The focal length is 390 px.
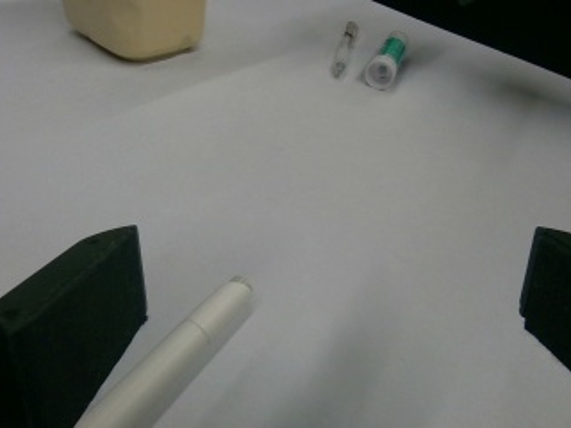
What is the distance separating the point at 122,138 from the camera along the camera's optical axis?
0.728 ft

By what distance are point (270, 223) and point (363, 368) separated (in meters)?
0.082

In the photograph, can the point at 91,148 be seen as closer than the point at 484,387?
No

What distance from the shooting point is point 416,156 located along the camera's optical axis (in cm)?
27.3

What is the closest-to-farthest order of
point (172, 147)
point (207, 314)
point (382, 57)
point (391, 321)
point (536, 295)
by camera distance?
point (536, 295), point (207, 314), point (391, 321), point (172, 147), point (382, 57)

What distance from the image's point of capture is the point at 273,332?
0.505 feet

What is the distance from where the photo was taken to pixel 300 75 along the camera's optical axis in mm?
328

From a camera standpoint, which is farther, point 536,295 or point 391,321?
point 391,321

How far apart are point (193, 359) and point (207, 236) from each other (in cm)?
6.1

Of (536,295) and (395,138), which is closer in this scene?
(536,295)

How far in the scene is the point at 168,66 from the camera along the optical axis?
11.46 inches

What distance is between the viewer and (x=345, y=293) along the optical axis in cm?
17.5

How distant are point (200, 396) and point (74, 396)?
7.3cm

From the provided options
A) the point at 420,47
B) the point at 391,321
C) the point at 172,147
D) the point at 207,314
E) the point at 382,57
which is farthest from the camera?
the point at 420,47

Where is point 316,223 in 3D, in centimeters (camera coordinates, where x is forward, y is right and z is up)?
(20.3, 1.7, -0.5)

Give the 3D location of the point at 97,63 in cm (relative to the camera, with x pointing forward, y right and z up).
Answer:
(27.4, -13.3, 10.6)

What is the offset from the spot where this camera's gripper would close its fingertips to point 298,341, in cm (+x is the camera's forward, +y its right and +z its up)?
(4.1, -0.8, -4.4)

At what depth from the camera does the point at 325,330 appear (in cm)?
15.9

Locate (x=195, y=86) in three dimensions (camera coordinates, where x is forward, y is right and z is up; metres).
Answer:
(0.279, -0.065, 0.092)

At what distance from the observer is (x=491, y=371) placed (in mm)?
159

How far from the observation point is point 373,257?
0.193 m

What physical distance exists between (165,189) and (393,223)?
0.408 feet

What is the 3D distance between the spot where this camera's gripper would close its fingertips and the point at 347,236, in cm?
9.1

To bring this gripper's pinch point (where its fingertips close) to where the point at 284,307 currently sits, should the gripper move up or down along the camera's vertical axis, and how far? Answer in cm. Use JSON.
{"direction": "down", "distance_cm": 3.3}

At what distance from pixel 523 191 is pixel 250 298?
0.722 ft

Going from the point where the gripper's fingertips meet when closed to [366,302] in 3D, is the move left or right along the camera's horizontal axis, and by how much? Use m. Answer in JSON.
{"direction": "right", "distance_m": 0.023}

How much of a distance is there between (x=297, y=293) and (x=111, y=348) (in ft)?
0.332
